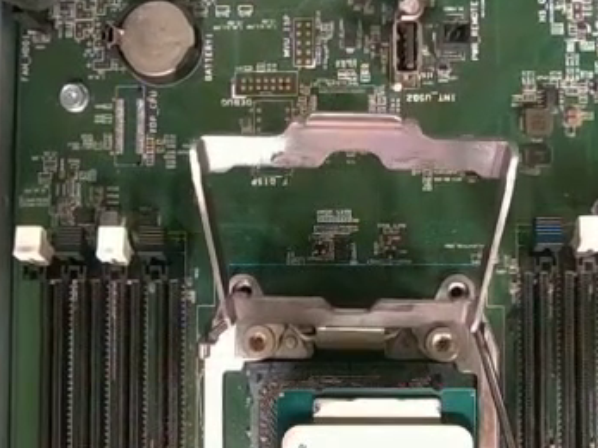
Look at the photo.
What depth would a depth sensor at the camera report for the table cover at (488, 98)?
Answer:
No table cover in view, so I can't say.
At which pixel can you see a coin battery, and how far away, in centimetres?
Answer:
(154, 37), 18.1 cm
green motherboard visible? Answer yes or no.
Answer:
yes
Let me know the depth of the cpu cover at (354, 149).
Answer:
18.1 cm
